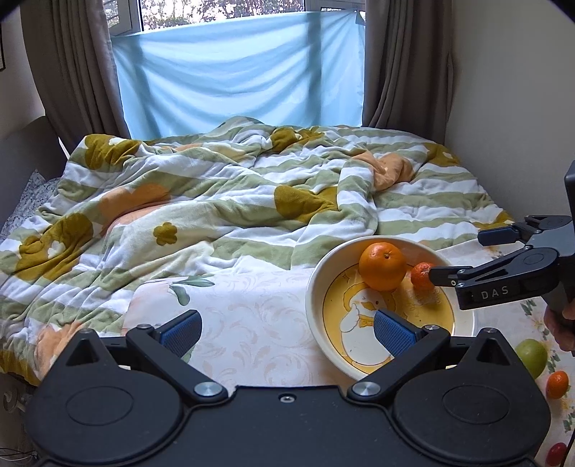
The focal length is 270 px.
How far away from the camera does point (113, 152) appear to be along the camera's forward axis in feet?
2.472

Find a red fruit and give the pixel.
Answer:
(556, 453)

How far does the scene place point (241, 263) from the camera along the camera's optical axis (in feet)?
1.886

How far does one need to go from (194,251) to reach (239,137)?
1.931ft

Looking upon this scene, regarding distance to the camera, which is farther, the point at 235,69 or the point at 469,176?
the point at 235,69

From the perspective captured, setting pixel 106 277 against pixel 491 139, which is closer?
pixel 106 277

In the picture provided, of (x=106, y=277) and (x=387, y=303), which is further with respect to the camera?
(x=106, y=277)

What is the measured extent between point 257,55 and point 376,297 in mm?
1292

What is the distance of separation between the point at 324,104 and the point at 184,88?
0.747 m

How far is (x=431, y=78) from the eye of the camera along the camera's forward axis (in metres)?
0.989

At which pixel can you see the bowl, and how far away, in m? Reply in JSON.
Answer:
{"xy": [318, 284], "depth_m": 0.290}

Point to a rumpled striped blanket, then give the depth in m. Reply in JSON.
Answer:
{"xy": [252, 208], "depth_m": 0.675}

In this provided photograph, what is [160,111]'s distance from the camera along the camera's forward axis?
3.884 ft

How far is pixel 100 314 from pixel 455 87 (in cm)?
160.1

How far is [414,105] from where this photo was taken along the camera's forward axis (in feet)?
3.685

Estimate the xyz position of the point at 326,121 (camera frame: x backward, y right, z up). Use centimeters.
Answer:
(-134.6, 21.5, 71.1)

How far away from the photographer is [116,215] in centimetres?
69.0

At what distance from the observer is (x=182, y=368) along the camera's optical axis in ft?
0.227

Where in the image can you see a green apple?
[532, 356]

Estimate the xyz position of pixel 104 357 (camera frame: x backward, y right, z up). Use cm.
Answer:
(-6.8, -6.0, -3.5)

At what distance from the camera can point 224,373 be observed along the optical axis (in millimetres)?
247
